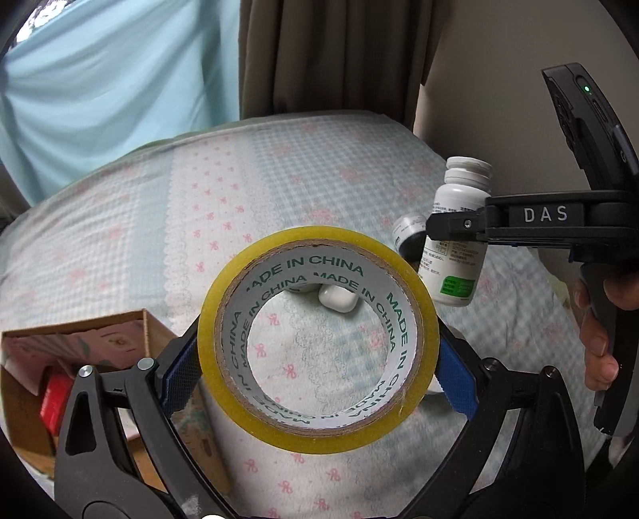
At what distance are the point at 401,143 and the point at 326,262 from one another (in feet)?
1.680

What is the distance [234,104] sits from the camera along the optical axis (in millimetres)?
707

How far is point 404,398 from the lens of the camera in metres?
0.075

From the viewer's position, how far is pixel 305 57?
1.764ft

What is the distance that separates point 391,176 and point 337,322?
0.292m

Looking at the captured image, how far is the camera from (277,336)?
0.749 feet

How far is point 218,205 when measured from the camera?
349 millimetres

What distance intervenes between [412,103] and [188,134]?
698 millimetres

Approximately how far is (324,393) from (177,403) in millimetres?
158

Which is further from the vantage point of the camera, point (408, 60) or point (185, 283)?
point (408, 60)

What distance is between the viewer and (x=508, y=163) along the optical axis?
500 millimetres

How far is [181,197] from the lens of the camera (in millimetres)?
362

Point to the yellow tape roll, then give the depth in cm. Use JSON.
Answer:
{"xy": [320, 339], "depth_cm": 22.8}

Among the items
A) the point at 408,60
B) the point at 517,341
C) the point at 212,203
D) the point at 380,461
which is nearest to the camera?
the point at 380,461

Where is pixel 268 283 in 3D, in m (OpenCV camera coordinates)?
(-0.022, 0.012, 0.102)

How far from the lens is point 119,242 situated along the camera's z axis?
0.296 meters

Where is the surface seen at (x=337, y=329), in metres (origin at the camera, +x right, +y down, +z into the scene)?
(0.018, 0.073, 0.235)

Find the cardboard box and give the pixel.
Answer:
(80, 359)

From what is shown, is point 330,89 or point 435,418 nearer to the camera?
point 435,418
